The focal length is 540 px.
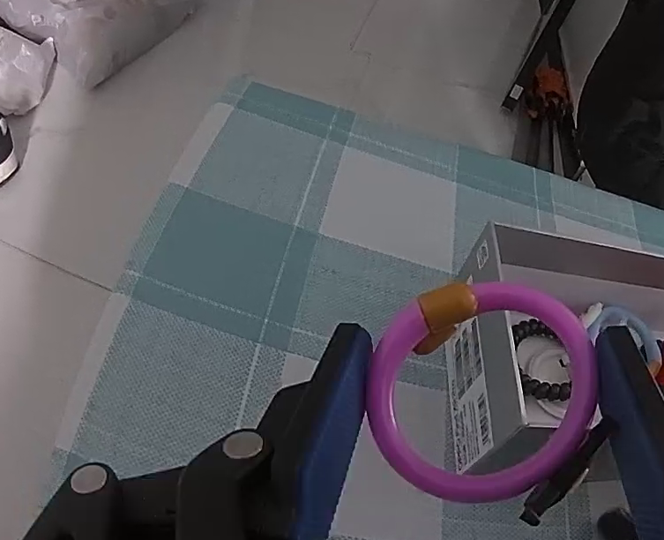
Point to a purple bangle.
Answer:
[482, 485]

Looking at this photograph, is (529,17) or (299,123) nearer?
(299,123)

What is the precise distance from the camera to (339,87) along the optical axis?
1.11m

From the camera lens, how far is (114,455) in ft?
0.63

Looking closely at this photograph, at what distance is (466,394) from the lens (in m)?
0.22

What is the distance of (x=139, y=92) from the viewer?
95.0 centimetres

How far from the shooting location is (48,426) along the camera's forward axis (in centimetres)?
58.7

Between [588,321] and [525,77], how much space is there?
1021mm

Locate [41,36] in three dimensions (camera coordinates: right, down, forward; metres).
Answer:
(-0.588, -0.406, 0.870)

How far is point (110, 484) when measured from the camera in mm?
81

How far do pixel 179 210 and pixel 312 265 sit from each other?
0.242ft

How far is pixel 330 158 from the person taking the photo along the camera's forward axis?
0.32m

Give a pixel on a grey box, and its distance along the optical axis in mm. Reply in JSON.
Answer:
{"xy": [622, 263], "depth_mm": 241}

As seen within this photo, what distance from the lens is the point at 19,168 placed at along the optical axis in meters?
0.78

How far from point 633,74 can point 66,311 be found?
78.4 centimetres

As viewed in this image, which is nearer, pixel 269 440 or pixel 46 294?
pixel 269 440

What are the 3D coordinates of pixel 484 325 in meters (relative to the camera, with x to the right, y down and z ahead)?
(0.060, 0.023, 0.211)

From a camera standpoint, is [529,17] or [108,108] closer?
[108,108]

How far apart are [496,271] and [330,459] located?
14.1 centimetres
